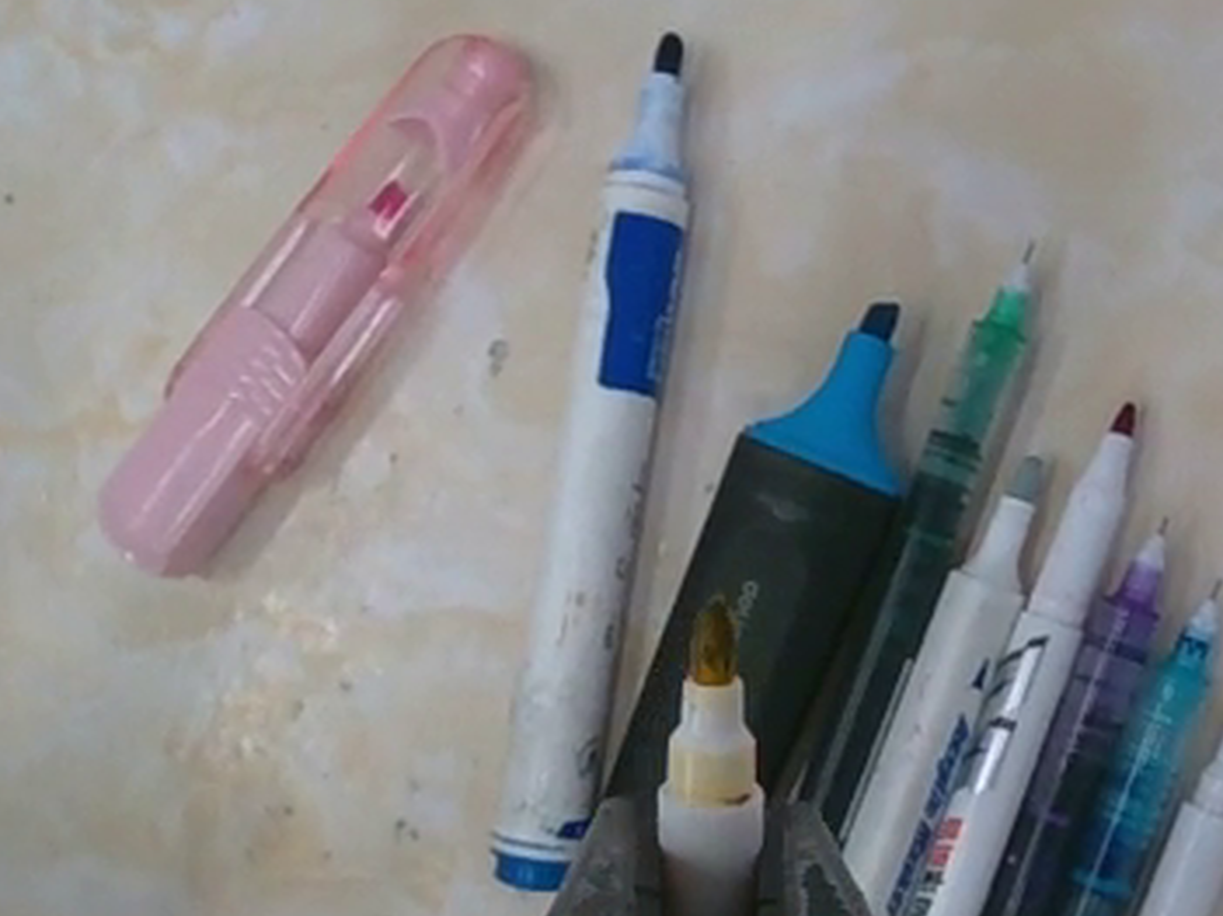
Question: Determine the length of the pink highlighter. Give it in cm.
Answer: Along its longest axis, the pink highlighter measures 10.8 cm.

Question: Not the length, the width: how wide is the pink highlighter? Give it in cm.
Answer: The pink highlighter is approximately 2.6 cm in width.

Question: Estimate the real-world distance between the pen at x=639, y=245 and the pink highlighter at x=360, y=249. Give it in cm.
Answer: In the real scene, the pen at x=639, y=245 and the pink highlighter at x=360, y=249 are separated by 5.2 cm, point to point.

